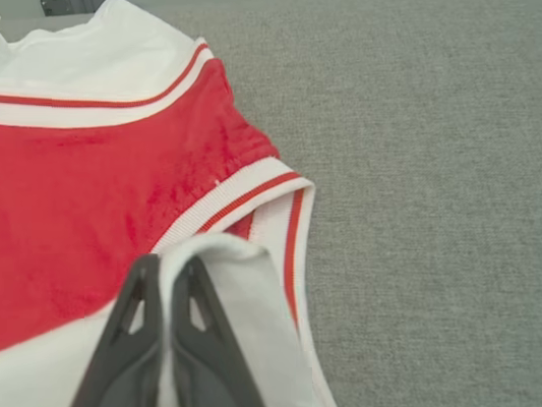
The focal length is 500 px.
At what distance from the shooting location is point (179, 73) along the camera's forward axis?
0.234 metres

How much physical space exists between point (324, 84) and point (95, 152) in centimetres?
11.5

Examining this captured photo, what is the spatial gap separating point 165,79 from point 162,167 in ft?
0.169

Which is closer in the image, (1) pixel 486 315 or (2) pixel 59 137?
(1) pixel 486 315

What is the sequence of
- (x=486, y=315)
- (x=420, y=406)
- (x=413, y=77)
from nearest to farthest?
1. (x=420, y=406)
2. (x=486, y=315)
3. (x=413, y=77)

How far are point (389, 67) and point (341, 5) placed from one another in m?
0.062

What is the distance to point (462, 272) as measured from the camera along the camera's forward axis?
7.74 inches

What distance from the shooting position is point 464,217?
0.212m

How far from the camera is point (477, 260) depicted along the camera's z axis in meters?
0.200

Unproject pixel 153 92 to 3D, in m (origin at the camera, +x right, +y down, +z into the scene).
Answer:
(-0.055, -0.052, 0.232)

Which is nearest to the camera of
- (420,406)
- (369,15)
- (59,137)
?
(420,406)

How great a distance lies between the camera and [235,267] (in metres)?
0.108

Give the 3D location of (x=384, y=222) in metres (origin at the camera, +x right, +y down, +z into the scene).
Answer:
(0.042, 0.008, 0.207)

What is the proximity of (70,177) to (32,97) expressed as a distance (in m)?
0.050

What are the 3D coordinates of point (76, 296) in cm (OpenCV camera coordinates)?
(-7.0, 3.4, 17.1)

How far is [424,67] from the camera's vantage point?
0.269 meters

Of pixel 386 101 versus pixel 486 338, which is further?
pixel 386 101

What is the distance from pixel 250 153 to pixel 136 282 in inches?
4.59

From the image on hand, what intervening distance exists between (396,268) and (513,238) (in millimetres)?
47

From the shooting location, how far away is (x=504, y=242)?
0.207 metres

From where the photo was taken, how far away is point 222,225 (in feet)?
0.605

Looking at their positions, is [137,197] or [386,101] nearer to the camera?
[137,197]

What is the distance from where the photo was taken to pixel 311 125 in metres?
0.237
